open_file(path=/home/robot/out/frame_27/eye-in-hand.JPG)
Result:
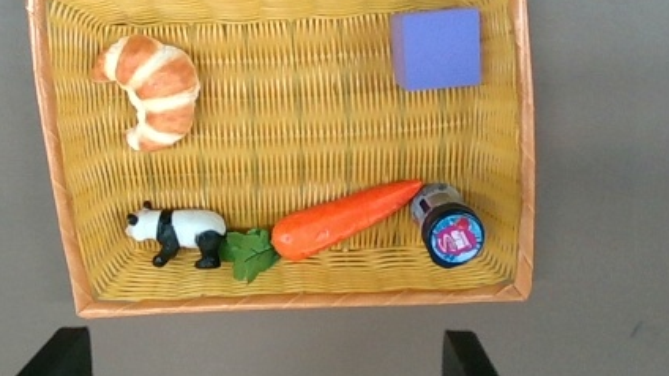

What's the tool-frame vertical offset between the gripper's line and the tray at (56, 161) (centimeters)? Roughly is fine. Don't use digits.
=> Up by one centimetre
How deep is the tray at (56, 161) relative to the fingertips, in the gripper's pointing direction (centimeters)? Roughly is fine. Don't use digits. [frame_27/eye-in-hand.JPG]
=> Thirty-four centimetres
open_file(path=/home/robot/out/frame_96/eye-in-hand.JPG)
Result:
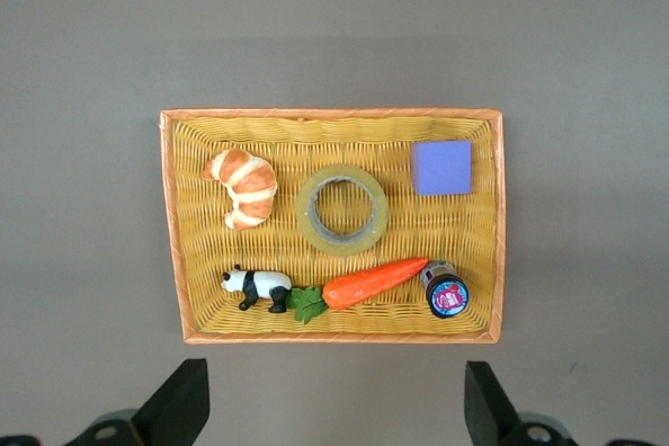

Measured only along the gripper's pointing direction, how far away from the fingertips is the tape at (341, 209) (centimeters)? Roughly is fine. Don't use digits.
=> Forty-two centimetres
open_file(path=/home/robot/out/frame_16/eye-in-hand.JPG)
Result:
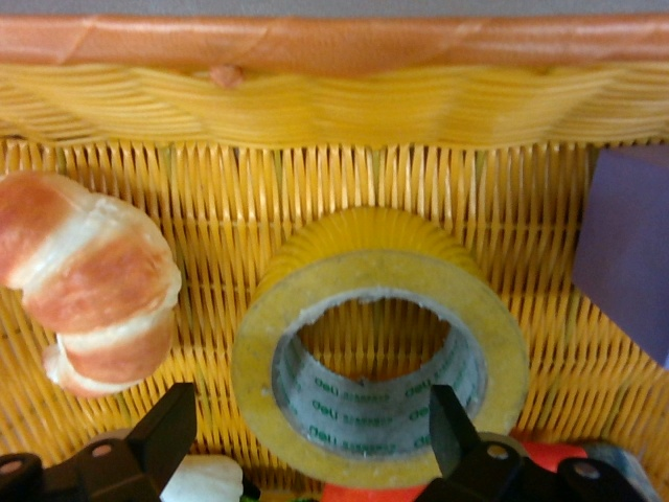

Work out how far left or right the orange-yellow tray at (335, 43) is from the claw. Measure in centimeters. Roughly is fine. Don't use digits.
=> Right by one centimetre
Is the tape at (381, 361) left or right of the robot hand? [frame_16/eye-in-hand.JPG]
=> Right
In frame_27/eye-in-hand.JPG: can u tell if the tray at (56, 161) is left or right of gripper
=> Left
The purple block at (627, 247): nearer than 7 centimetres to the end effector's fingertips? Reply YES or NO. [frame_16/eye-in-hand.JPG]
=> NO
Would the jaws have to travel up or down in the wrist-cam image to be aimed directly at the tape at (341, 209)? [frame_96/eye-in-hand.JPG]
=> Up
